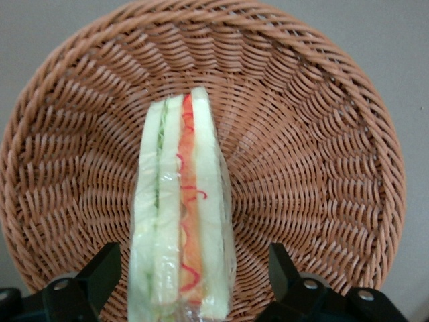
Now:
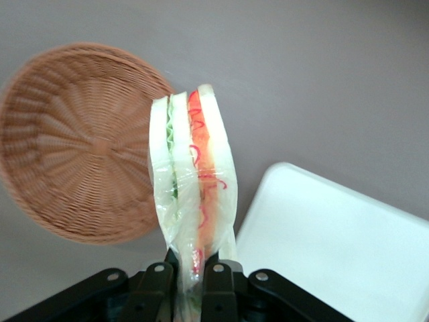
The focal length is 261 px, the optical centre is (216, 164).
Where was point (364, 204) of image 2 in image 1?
out of view
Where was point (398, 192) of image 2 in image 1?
out of view
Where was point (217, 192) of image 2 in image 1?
moved
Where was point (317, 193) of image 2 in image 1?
out of view
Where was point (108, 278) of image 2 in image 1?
on the gripper
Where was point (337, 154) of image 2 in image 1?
out of view
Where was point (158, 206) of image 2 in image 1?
moved
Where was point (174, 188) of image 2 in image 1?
moved
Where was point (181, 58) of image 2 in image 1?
[384, 73]
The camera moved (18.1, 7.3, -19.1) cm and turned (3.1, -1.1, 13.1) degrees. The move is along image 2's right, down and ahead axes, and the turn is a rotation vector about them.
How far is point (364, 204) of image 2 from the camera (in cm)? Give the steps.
Same point in image 1: out of view, so can't triangulate
Estimated depth: about 44.5 cm
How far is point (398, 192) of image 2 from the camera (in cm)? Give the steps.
Same point in image 1: out of view, so can't triangulate
Estimated depth: about 44.4 cm
